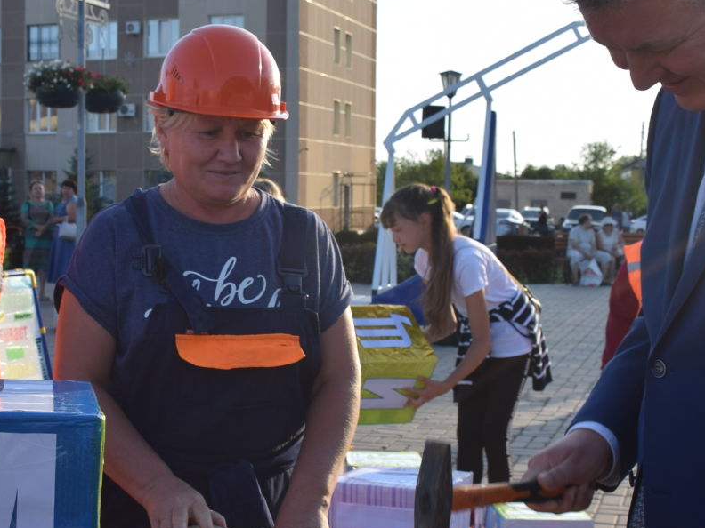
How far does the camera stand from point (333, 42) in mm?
47338

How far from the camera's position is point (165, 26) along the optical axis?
145 ft

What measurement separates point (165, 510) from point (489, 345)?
14.6 feet

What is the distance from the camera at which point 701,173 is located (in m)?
2.18

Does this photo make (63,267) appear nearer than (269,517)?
No

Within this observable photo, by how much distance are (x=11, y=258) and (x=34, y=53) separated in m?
22.3

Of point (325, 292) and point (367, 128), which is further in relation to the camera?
point (367, 128)

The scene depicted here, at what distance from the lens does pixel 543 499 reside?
223cm

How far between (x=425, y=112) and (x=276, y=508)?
1527 centimetres

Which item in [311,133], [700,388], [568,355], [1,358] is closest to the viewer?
[700,388]

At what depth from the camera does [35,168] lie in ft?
144

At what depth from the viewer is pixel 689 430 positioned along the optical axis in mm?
1961

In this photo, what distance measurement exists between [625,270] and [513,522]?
2.54 metres

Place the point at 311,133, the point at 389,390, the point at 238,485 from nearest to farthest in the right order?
the point at 238,485, the point at 389,390, the point at 311,133

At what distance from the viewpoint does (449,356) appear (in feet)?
46.6

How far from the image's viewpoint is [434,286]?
684 centimetres

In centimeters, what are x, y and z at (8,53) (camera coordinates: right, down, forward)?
(-1387, -853, 4442)

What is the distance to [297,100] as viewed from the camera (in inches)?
1674

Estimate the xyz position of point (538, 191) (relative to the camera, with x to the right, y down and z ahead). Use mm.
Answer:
(9745, -3858, 62406)

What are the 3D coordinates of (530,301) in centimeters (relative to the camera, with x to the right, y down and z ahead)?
(108, 24, 720)

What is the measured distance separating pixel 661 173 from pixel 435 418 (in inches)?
331

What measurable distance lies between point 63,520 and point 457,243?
207 inches

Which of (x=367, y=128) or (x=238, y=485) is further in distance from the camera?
(x=367, y=128)
